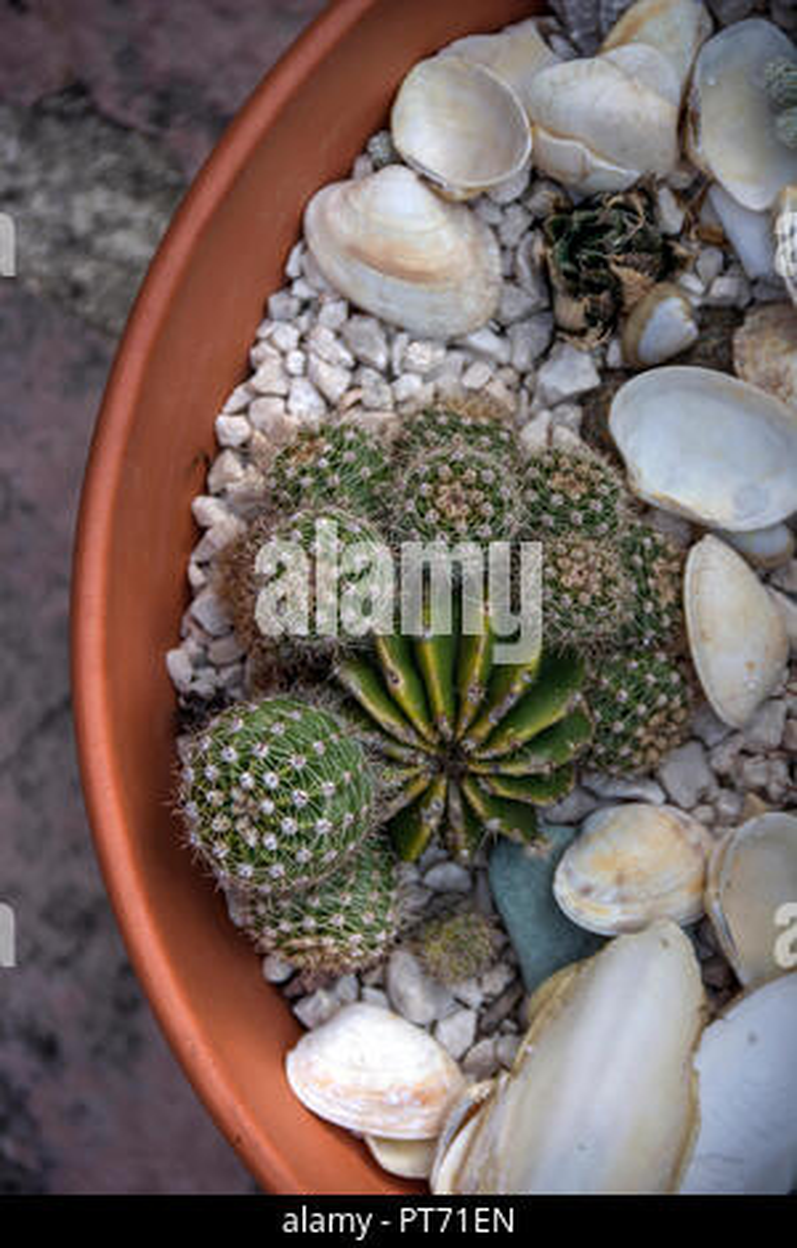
I want to know how far the green cactus at (466, 734) is from the camera. Use centimetres. Return JSON. -> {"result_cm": 46.9}
The seashell at (593, 1082) width? Use centimetres. Return JSON. -> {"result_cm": 4.6}
Edge to edge, how wide is the small shell at (405, 253)? Use centimetres. Return JSON. -> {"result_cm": 3.4}
5 cm wide hole, the green cactus at (466, 734) pass or not
Return JSON. -> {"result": false}
How much jaw opening does the round cactus at (274, 795) require? Use centimetres. Return JSON. -> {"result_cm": 4.3}
